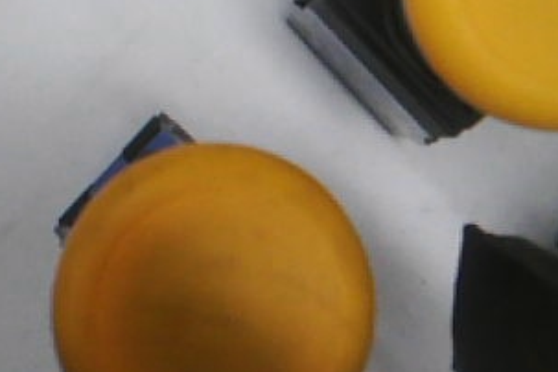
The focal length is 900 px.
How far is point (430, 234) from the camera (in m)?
0.183
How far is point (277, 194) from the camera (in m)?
0.106
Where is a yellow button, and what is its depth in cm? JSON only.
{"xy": [214, 284], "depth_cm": 10.4}
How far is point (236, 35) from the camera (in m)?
0.182
